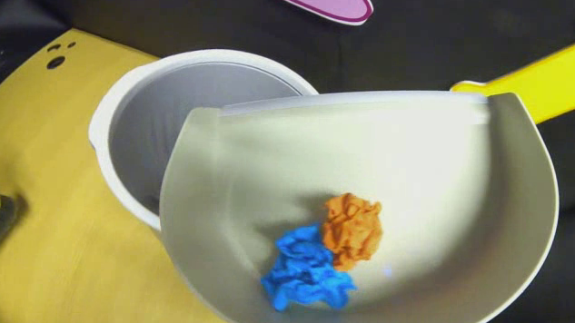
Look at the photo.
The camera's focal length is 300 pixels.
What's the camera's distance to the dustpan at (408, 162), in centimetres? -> Approx. 16.3 centimetres.
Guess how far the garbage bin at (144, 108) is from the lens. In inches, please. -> Approx. 10.9 inches.
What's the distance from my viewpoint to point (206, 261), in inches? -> Approx. 5.8 inches.
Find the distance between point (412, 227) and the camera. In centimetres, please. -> Approx. 15.1 centimetres.
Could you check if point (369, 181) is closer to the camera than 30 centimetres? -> Yes.
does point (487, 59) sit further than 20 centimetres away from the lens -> Yes.
